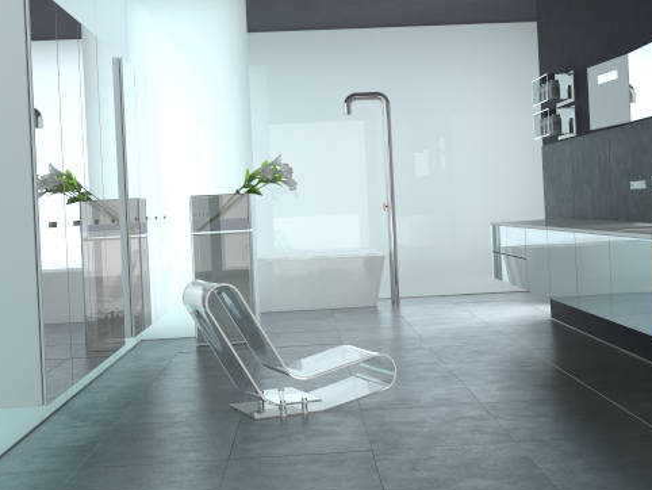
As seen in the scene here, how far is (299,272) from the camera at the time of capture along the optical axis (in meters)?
15.5

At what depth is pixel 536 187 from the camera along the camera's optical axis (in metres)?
16.7

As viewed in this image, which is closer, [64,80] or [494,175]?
[64,80]

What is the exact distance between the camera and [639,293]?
6715mm

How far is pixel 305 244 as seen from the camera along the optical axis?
54.6 feet

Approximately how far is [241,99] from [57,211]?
6.16m

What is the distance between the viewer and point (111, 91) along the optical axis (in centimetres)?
890

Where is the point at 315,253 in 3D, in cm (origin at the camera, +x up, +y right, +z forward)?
(-12, -14, 1664)

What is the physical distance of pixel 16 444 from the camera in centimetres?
723

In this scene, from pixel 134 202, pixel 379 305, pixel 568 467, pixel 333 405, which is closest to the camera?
pixel 568 467

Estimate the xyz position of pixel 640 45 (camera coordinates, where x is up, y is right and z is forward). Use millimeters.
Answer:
(1513, 2386, 8956)

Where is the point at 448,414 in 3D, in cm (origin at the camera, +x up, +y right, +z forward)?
(-105, 76, 742)

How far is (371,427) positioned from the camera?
23.5ft

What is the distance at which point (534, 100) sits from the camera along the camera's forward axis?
1191cm

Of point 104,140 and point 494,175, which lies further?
point 494,175

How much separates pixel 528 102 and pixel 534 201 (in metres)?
1.39

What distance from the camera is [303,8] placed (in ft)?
48.6

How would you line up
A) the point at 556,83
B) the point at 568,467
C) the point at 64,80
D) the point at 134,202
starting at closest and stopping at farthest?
the point at 568,467
the point at 64,80
the point at 134,202
the point at 556,83

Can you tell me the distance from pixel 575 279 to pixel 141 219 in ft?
12.7

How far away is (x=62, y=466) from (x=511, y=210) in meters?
11.0

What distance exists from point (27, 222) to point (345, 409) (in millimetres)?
2557

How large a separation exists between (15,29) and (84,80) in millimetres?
1537

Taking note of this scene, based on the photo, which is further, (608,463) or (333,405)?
(333,405)
